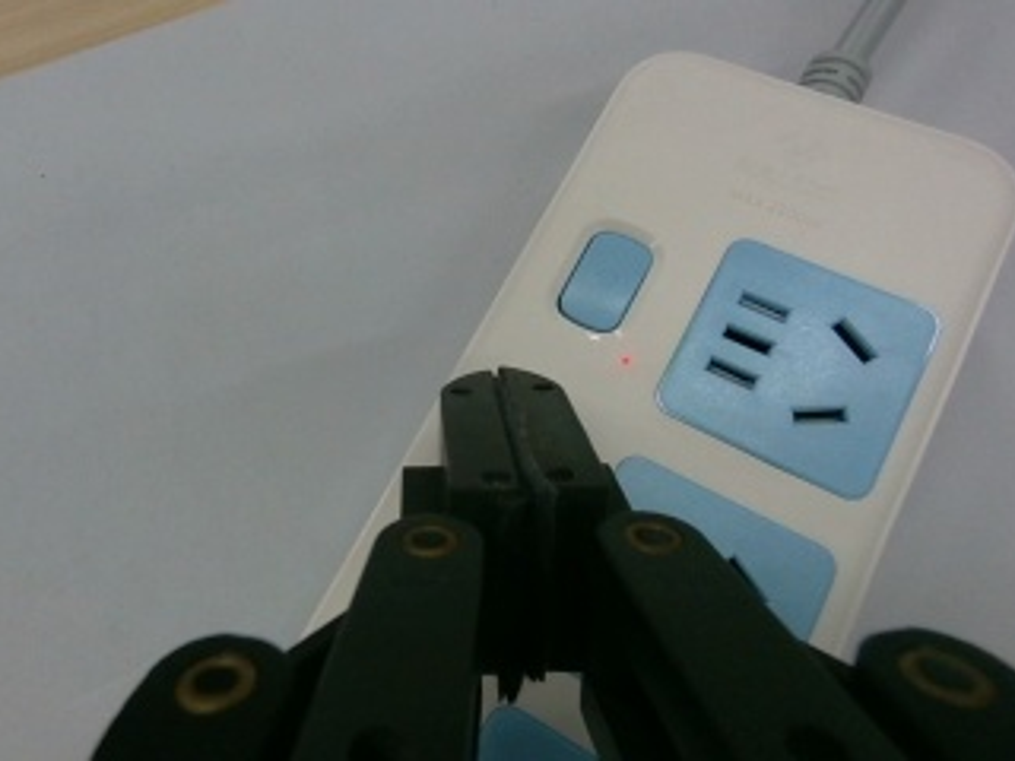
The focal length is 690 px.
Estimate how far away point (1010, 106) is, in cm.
14.6
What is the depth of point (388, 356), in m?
0.151
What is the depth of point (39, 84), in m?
0.192
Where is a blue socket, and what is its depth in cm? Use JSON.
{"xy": [797, 363], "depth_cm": 10.7}
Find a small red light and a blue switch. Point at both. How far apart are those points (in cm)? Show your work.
Small red light: at (626, 363), depth ≈ 11.2 cm
Blue switch: at (604, 280), depth ≈ 11.7 cm
Offset across the image ≈ 1.4 cm
Depth offset = 11.7 − 11.2 = 0.5 cm
Distance = √(offset across the image² + depth offset²) = √(1.4² + 0.5²) = 1.5 cm
